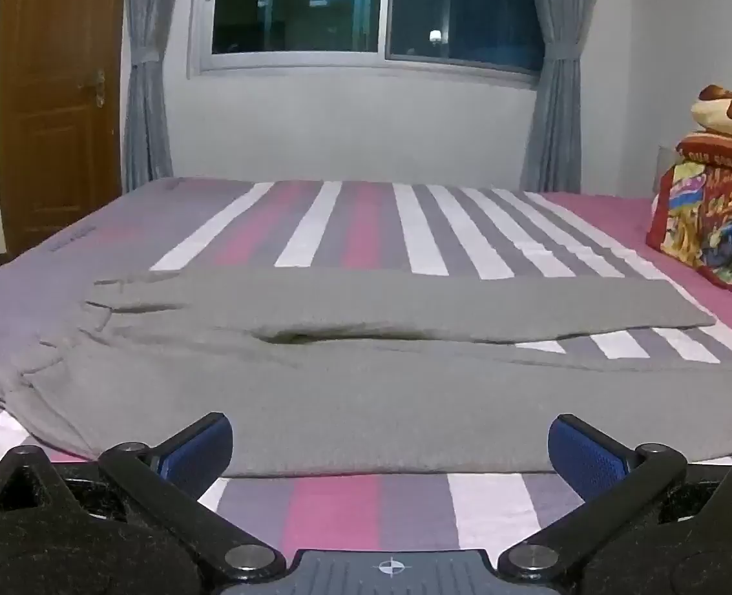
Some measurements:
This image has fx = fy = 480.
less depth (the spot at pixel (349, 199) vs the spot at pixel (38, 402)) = the spot at pixel (38, 402)
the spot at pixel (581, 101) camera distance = 1957 millimeters
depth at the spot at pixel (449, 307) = 593 millimeters
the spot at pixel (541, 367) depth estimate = 460 millimeters
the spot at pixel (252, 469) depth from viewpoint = 307 millimeters
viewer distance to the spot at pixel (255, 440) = 338 millimeters
